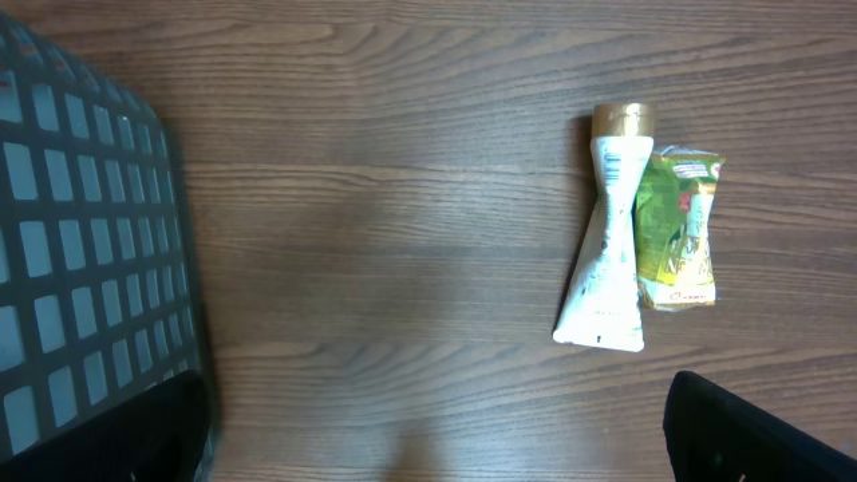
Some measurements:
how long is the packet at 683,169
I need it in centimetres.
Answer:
13.2 centimeters
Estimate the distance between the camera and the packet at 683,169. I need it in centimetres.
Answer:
33.5 centimeters
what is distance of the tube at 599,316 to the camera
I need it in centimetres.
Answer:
37.6 centimeters
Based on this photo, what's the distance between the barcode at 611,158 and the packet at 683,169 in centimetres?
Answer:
5.6 centimeters
